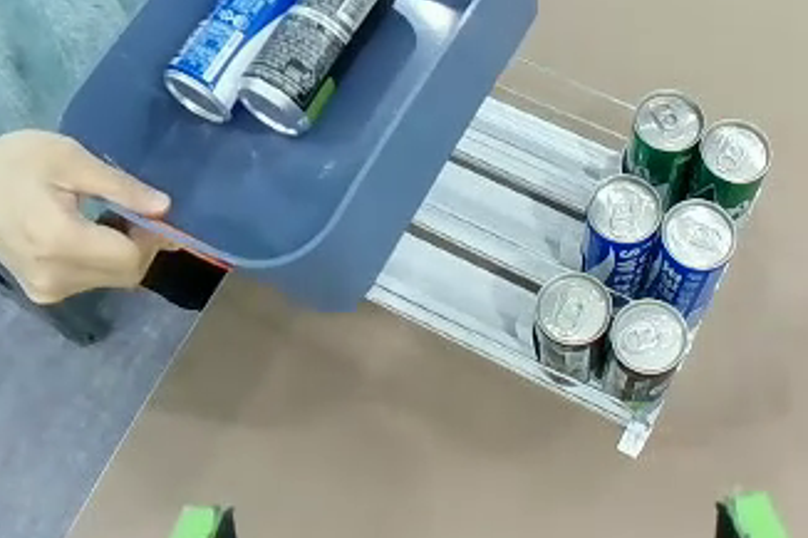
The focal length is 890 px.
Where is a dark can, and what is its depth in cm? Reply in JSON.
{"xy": [571, 306], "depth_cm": 58.9}
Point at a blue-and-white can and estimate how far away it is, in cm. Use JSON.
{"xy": [700, 231], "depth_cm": 58.5}
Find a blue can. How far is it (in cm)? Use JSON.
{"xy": [204, 78], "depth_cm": 54.0}
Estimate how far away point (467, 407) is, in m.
0.692
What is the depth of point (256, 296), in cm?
74.0
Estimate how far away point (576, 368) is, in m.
0.628
